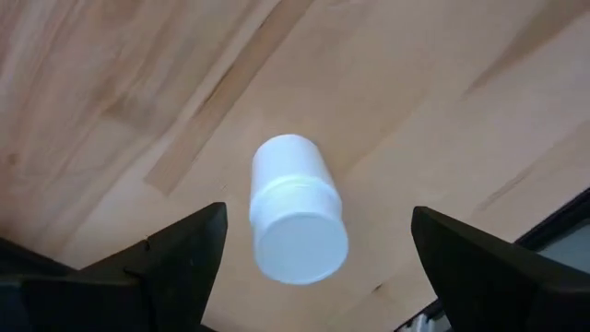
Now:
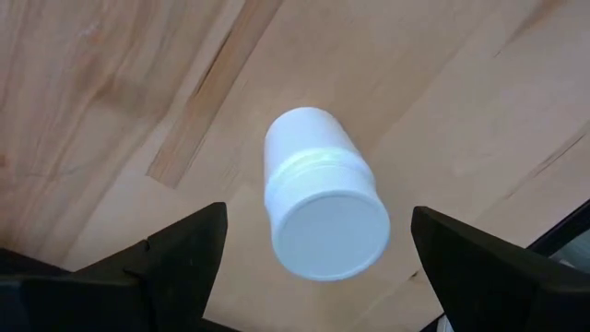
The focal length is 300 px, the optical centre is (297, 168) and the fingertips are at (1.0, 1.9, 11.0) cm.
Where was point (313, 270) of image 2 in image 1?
[287, 275]
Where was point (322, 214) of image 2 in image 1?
[297, 230]
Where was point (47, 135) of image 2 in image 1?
[59, 139]
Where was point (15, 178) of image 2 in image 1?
[23, 175]
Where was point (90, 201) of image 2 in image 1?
[91, 200]
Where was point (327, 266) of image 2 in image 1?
[299, 272]
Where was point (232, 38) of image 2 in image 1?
[234, 70]
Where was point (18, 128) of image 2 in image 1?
[34, 132]
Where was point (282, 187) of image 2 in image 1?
[266, 204]
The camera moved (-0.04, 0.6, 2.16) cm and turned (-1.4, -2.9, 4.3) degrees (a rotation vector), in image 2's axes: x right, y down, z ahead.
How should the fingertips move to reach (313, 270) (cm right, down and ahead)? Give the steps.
Same point in image 1: (287, 275)
Lens distortion: small
With the camera's turn undone = (287, 275) rotated by (1.4, 2.9, -4.3) degrees = (310, 267)
Disparity in x = 310 − 313 = -3 px, too small to triangulate
Depth ≈ 9.1 cm
Right of the camera = (x − centre x) × depth / focal length = (313 − 297) × 9.1 / 300 = 0.5 cm
Down from the camera = (y − centre y) × depth / focal length = (270 − 168) × 9.1 / 300 = 3.1 cm
From the fingertips = (right, down, depth) − fingertips = (0.5, 3.1, 9.1) − (1.0, 1.9, 11.0) = (-0.5, 1.2, -1.9) cm
If I closed now, would that point be between the fingertips? yes
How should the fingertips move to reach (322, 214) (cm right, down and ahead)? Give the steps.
Same point in image 1: (297, 230)
Lens distortion: small
With the camera's turn undone = (297, 230) rotated by (1.4, 2.9, -4.3) degrees = (317, 222)
Disparity in y = 222 − 214 = 8 px, too small to triangulate
Depth ≈ 8.2 cm
Right of the camera = (x − centre x) × depth / focal length = (322 − 297) × 8.2 / 300 = 0.7 cm
Down from the camera = (y − centre y) × depth / focal length = (214 − 168) × 8.2 / 300 = 1.3 cm
From the fingertips = (right, down, depth) − fingertips = (0.7, 1.3, 8.2) − (1.0, 1.9, 11.0) = (-0.3, -0.6, -2.8) cm
If I closed now, would that point be between the fingertips? maybe
